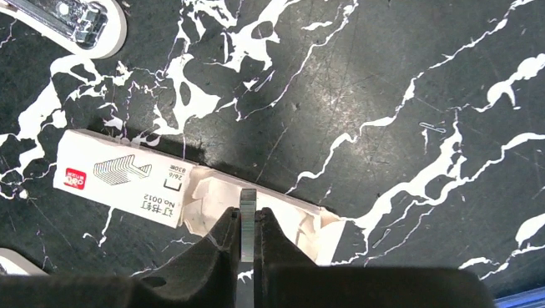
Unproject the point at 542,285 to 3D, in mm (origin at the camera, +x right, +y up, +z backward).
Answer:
(138, -67, -182)

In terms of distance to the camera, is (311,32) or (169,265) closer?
(169,265)

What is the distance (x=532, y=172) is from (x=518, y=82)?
0.141ft

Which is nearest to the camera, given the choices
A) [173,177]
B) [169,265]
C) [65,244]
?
[169,265]

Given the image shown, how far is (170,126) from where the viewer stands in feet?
0.54

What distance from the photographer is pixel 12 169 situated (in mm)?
168

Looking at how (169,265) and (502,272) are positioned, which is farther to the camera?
(502,272)

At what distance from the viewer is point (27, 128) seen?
0.537ft

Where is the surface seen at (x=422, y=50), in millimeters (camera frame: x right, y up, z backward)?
(64, 44, -156)

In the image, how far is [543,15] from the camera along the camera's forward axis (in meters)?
0.15

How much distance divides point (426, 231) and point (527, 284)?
63 mm

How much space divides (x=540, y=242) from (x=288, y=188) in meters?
0.13

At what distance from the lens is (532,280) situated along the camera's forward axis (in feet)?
0.60

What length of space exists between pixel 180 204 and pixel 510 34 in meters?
0.16

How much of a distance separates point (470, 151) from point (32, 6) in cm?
19.4

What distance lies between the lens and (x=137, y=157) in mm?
148

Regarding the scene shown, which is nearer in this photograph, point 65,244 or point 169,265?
point 169,265

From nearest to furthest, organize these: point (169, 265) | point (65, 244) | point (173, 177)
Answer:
1. point (169, 265)
2. point (173, 177)
3. point (65, 244)

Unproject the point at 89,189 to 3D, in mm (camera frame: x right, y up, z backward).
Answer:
(-76, -15, -149)

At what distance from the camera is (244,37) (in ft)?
0.51

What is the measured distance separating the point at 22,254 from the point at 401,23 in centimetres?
21.1

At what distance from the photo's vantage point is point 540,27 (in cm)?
15.4

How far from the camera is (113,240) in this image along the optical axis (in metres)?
0.18
